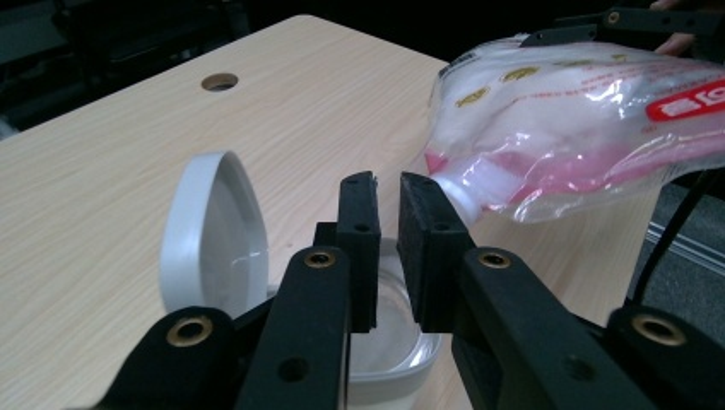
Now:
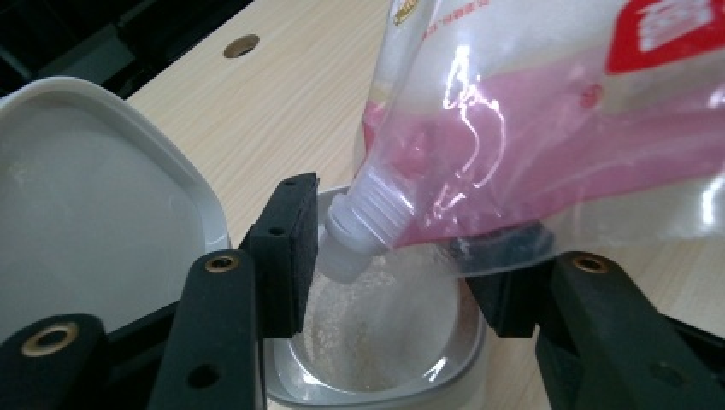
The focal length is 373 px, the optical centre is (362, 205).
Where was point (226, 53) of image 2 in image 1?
[201, 85]
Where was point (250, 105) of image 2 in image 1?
[227, 139]
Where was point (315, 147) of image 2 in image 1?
[287, 190]
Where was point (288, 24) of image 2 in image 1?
[267, 73]
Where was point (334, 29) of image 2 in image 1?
[309, 90]
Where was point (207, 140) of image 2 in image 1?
[182, 164]
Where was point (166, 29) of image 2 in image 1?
[116, 28]
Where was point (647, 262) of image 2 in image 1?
hidden
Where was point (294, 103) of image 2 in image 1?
[270, 147]
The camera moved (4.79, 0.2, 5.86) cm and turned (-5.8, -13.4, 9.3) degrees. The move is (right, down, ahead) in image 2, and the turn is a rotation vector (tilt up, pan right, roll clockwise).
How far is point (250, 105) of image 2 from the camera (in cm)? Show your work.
In image 1: (227, 139)
Lens distortion: small
Corrected for the turn = (227, 139) rotated by (5.8, 13.4, -9.3) degrees = (306, 119)
Shift in x = 306 - 250 = 56 px
Pixels from centre = 306 - 362 = -56 px
Depth = (focal length * move right - pixels from centre * move ahead) / shift = (373 * 4.79 - (-56) * 5.86) / 56 = (1786.67 - (-328.16)) / 56 = 2114.83 / 56 = 37.8 cm
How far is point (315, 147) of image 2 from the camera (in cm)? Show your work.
In image 1: (287, 190)
Lens distortion: small
Corrected for the turn = (287, 190) rotated by (5.8, 13.4, -9.3) degrees = (370, 158)
Shift in x = 370 - 315 = 55 px
Pixels from centre = 370 - 362 = 8 px
Depth = (focal length * move right - pixels from centre * move ahead) / shift = (373 * 4.79 - 8 * 5.86) / 55 = (1786.67 - 46.88) / 55 = 1739.79 / 55 = 31.6 cm
